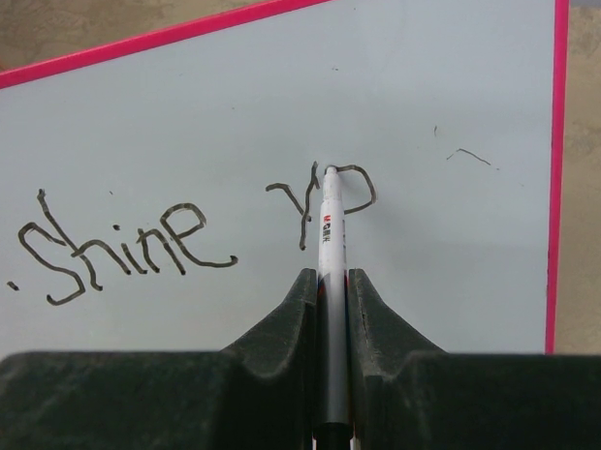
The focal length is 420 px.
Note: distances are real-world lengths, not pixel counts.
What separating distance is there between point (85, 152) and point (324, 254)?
0.388ft

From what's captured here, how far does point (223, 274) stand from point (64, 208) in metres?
0.08

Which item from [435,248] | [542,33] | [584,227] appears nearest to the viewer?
[542,33]

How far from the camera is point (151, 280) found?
224mm

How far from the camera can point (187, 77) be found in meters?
0.18

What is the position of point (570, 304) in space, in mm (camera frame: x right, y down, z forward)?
(227, 67, 332)

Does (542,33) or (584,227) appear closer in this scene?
(542,33)

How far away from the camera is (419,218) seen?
20.8 cm

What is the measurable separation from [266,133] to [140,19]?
0.47 m

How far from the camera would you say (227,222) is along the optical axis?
208 mm

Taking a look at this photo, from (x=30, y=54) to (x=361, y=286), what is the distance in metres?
0.62

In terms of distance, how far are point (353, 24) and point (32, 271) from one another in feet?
0.63

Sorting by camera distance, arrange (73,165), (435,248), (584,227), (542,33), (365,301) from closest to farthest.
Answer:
(365,301)
(542,33)
(73,165)
(435,248)
(584,227)

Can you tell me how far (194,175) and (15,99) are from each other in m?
0.07

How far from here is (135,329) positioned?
0.24 m

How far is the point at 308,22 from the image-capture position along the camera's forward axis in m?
0.17

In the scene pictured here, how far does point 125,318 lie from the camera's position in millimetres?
236

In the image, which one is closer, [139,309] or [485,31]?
[485,31]

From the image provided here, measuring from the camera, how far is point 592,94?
39.7cm

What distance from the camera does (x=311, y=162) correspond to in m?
0.19

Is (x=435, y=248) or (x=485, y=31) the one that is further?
(x=435, y=248)

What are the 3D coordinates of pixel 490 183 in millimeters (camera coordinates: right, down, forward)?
(93, -20, 199)

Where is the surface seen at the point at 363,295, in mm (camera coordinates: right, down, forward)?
(17, 19, 111)
